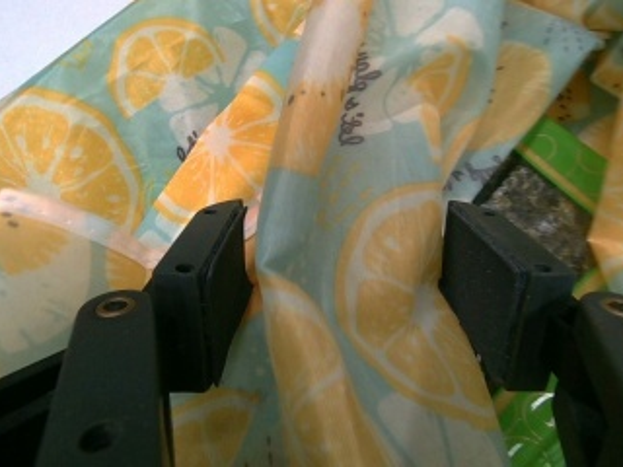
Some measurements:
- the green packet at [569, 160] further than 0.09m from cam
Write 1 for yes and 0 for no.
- 1
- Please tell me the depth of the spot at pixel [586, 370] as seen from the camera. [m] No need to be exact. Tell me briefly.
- 0.06m from the camera.
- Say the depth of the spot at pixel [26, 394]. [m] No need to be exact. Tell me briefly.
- Its depth is about 0.06m.
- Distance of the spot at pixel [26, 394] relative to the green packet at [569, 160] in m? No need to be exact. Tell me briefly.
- Best guess: 0.15m.
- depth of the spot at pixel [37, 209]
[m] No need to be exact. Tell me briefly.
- The depth is 0.09m.
